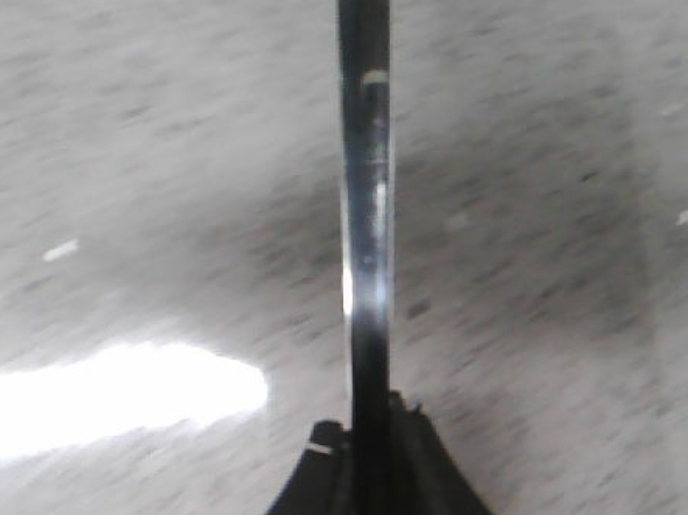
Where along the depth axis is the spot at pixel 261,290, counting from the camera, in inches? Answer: 7.6
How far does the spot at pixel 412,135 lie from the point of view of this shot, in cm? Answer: 19.1
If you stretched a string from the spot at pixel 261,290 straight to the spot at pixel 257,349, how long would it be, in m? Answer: 0.015
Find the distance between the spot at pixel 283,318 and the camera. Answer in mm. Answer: 195
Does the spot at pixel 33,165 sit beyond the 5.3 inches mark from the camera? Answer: yep
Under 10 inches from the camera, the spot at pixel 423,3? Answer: yep
